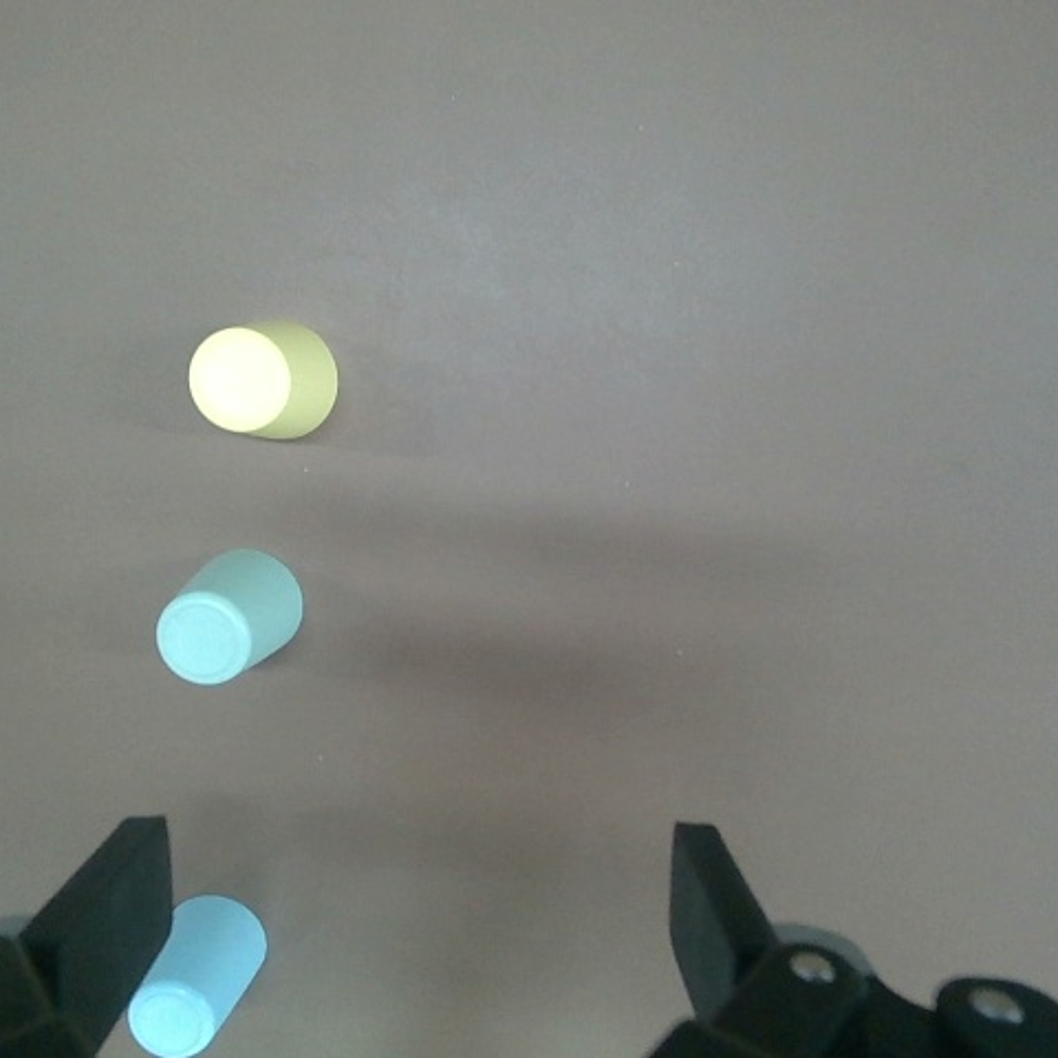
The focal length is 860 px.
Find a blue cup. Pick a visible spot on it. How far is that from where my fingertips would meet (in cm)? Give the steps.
Where the fingertips would meet: pixel (429, 843), depth ~ 16.4 cm
Blue cup: pixel (239, 611), depth ~ 49.2 cm
Ahead = object depth - fingertip depth = 49.2 - 16.4 = 32.8 cm
Right of the fingertips ~ -13.2 cm
Down from the fingertips ~ -1.4 cm
Total distance = sqrt(ahead**2 + right**2 + down**2) = sqrt(32.8**2 + (-13.2)**2 + (-1.4)**2) = 35.4 cm
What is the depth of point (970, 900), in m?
0.588
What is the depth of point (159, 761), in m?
0.597
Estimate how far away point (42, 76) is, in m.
0.520
